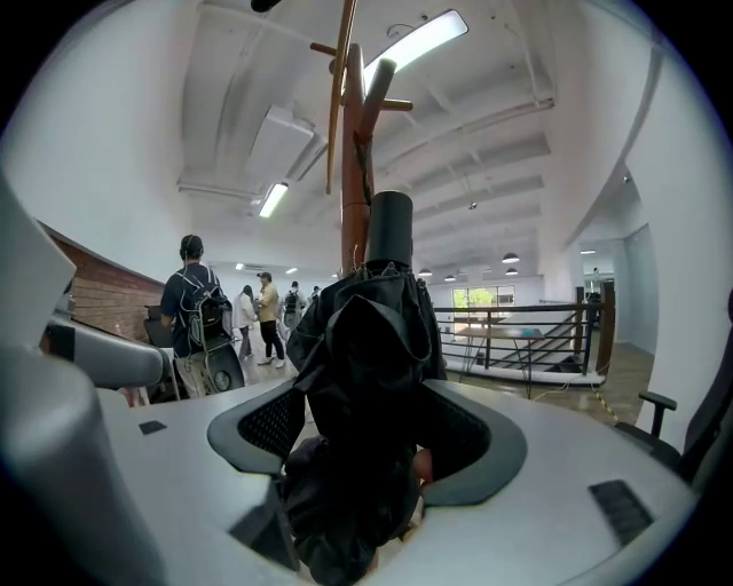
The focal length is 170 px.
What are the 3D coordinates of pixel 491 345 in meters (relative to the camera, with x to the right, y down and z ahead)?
(1.663, 0.697, 1.922)

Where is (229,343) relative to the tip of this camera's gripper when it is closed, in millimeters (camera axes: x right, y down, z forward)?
(-830, 268, 778)

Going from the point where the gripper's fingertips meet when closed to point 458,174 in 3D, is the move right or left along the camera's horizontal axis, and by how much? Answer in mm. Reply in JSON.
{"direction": "right", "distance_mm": 1709}

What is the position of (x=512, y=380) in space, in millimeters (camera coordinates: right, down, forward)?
(1798, 1082, 1593)

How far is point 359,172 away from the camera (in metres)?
0.139

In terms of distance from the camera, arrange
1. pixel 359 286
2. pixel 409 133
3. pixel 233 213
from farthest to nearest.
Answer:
1. pixel 233 213
2. pixel 409 133
3. pixel 359 286

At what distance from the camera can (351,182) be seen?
143mm

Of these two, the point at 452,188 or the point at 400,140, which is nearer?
the point at 400,140

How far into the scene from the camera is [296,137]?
1279 millimetres

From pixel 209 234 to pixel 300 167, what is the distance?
288.2 centimetres

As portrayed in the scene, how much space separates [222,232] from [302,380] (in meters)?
4.494

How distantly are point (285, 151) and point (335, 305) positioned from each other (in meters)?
2.173

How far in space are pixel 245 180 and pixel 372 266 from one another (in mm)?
3313

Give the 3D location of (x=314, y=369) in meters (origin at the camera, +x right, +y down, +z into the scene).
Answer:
(-0.027, 0.041, 0.086)

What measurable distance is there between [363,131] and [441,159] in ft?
10.586

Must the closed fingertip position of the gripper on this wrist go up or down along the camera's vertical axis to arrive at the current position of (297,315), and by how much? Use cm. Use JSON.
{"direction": "down", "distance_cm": 41.1}

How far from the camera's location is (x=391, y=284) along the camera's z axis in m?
0.098

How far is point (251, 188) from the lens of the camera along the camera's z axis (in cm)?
223.5

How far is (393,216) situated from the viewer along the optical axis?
0.111m

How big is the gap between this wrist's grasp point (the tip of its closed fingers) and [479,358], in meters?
2.539

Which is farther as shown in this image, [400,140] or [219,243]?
[219,243]

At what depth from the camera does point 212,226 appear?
113.85 inches

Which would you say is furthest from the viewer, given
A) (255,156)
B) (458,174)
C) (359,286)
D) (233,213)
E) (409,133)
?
(233,213)

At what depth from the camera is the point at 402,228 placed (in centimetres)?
11.2

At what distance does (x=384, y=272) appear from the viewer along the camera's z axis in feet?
0.349

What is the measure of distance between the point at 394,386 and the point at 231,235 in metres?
4.484

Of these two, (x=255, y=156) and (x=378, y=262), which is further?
(x=255, y=156)
